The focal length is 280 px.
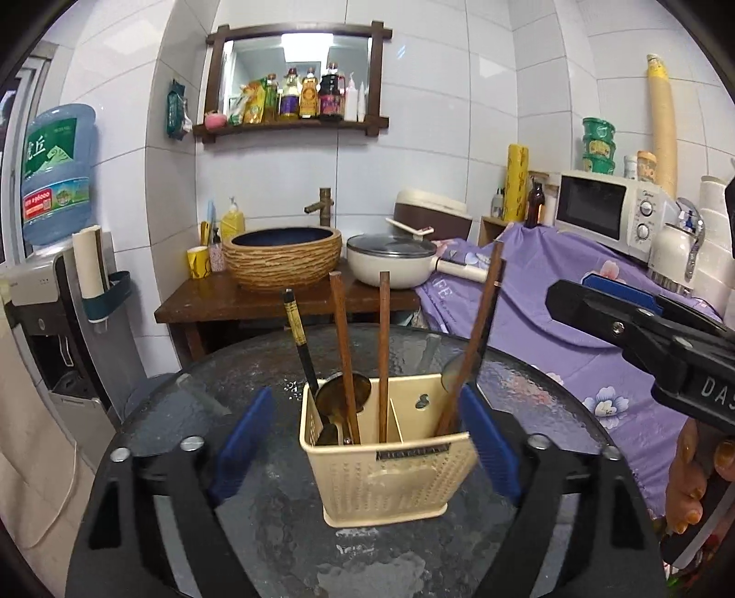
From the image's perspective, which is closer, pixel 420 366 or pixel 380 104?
pixel 420 366

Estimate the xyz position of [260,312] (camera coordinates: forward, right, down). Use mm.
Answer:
(723, -288, 9)

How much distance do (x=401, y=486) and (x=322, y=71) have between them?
1.215 metres

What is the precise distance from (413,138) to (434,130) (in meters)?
0.112

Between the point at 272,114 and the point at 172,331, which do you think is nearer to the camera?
the point at 172,331

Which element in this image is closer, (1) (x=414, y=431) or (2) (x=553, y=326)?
(1) (x=414, y=431)

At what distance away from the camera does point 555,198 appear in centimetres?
86.2

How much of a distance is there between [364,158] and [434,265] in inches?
22.43

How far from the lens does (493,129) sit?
1054 mm

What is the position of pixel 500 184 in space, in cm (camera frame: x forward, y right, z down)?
(118.0, 65.6, -61.5)

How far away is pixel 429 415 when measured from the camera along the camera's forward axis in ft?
0.808

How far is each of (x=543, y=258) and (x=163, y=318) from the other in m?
1.234

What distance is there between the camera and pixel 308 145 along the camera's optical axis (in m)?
0.960

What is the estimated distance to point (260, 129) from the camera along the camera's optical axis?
852 mm

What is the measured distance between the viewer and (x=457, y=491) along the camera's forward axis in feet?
0.885

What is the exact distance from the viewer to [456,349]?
0.556 m

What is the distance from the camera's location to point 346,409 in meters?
0.211

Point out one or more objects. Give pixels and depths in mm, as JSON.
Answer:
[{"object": "cream perforated plastic utensil holder", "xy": [391, 465], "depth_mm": 176}]
